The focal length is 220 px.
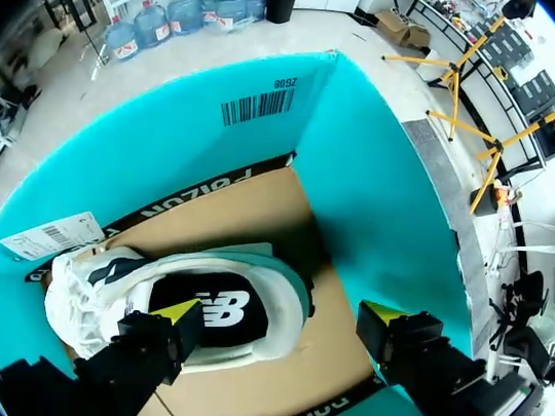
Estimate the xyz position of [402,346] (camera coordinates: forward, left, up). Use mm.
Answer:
(56, -45, -49)

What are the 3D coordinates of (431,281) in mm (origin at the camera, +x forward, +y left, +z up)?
(85, -79, -36)

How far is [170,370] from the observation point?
6.0 cm

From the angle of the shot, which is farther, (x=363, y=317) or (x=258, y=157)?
(x=258, y=157)

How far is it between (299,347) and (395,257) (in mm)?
145

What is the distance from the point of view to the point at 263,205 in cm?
21.8

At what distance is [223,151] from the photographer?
146mm

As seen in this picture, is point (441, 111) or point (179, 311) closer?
point (179, 311)

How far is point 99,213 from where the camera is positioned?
131 millimetres

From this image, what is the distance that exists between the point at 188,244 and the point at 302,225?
117 millimetres

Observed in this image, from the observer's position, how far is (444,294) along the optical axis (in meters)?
0.077

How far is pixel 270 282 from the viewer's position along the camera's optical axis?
98 millimetres

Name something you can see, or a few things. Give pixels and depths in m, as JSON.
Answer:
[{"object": "sneaker", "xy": [266, 280], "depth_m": 0.099}]

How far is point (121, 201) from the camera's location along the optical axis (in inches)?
5.44

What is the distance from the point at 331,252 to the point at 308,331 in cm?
8.5

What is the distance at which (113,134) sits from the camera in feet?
0.256
